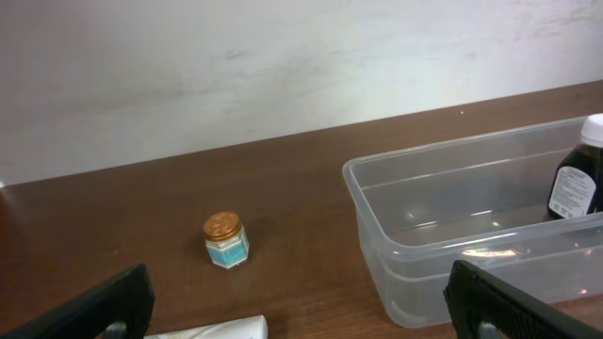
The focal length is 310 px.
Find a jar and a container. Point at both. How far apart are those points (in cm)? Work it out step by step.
Jar: at (227, 244), depth: about 31.5 cm
Container: at (448, 196), depth: about 33.3 cm
Difference across the image: about 24.2 cm
Depth difference = 33.3 - 31.5 = 1.8 cm
Distance = sqrt(difference across the image^2 + depth difference^2) = sqrt(24.2^2 + 1.8^2) = 24.3 cm
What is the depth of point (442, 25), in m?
0.560
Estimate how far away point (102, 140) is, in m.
0.583
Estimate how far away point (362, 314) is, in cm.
26.6
